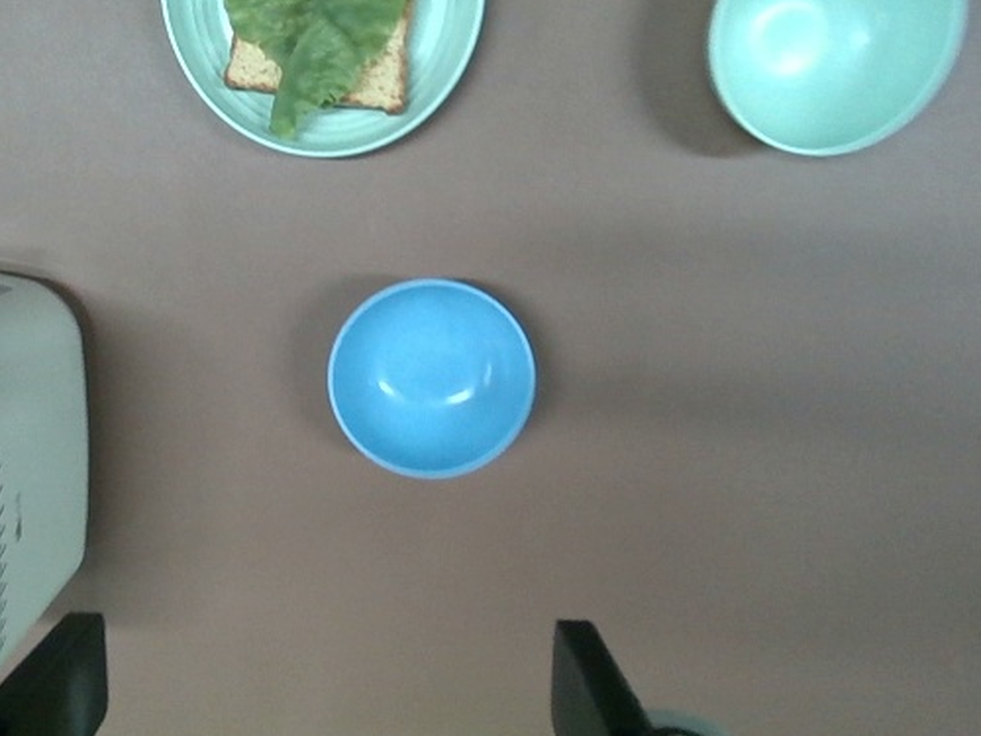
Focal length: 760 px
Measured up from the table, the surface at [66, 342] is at 3.9 centimeters.
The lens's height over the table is 53.2 centimeters.
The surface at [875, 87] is 2.9 centimeters above the table.
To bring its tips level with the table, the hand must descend 39.3 centimeters.
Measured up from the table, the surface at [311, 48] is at 4.3 centimeters.
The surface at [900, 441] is 0.0 centimeters above the table.
